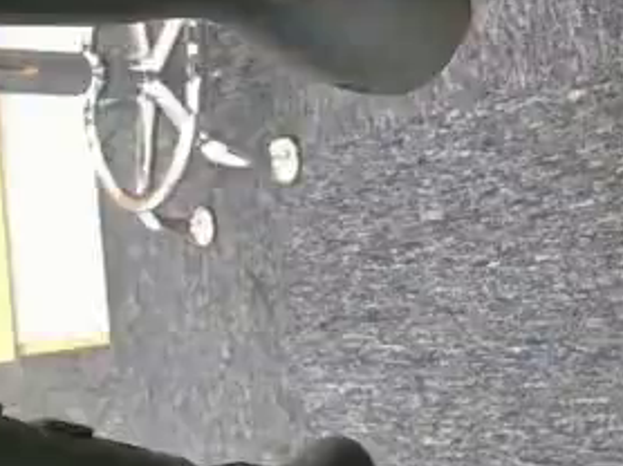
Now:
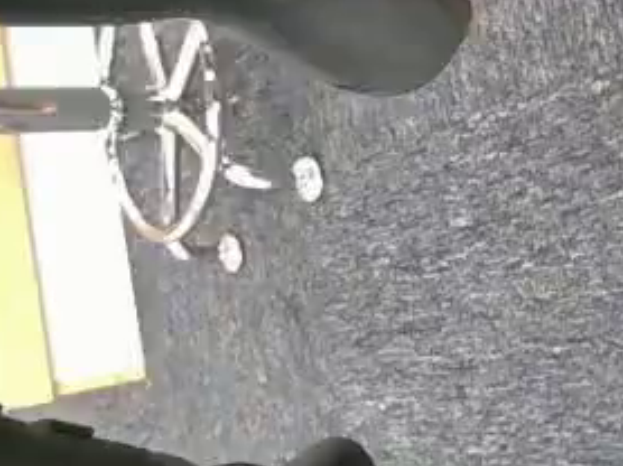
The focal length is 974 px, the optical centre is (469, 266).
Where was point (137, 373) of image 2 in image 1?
[102, 338]
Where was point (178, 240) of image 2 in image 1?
[150, 210]
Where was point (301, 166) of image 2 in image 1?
[278, 147]
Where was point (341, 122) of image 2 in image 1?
[321, 107]
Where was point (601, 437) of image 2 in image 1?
[554, 438]
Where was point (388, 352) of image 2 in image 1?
[352, 338]
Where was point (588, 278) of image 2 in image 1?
[551, 282]
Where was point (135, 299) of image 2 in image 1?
[104, 264]
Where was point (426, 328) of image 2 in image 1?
[391, 317]
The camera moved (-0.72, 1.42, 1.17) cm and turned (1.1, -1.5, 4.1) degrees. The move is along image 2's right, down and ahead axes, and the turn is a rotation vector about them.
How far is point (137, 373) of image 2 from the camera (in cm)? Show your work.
Same point in image 1: (102, 338)
Lens distortion: small
Without the rotation = (102, 338) rotated by (-1.1, 1.5, -4.1) degrees = (137, 381)
Parallax in y = 381 - 373 = 8 px, too small to triangulate
Depth ≈ 142.8 cm
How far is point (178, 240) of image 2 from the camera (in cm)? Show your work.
Same point in image 1: (150, 210)
Lens distortion: small
Without the rotation = (150, 210) rotated by (-1.1, 1.5, -4.1) degrees = (176, 251)
Parallax in y = 251 - 240 = 11 px
Pixels from centre = 251 - 266 = -15 px
Depth = (focal length · move down - pixels from centre · move ahead) / parallax = (974 · 1.42 - (-15) · 1.17) / 11 = (1383.08 - (-17.55)) / 11 = 1400.63 / 11 = 127.3 cm
